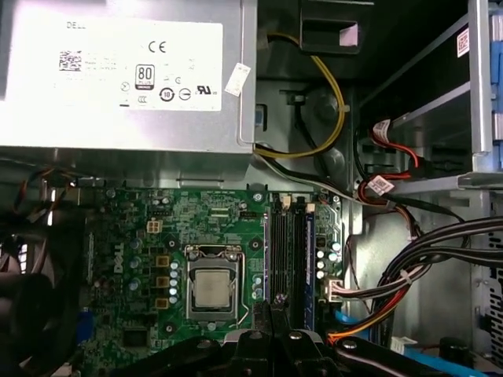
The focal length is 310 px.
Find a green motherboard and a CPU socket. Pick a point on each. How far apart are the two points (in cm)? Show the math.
Green motherboard: at (178, 270), depth ~ 27.7 cm
CPU socket: at (214, 272), depth ~ 27.5 cm
Difference in the image plane ~ 3.2 cm
Depth difference = 27.7 - 27.5 = 0.2 cm
Distance = sqrt(difference in the image plane**2 + depth difference**2) = sqrt(3.2**2 + 0.2**2) = 3.2 cm
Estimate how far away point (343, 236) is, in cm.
29.4
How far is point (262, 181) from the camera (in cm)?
29.7
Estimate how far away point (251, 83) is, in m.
0.15
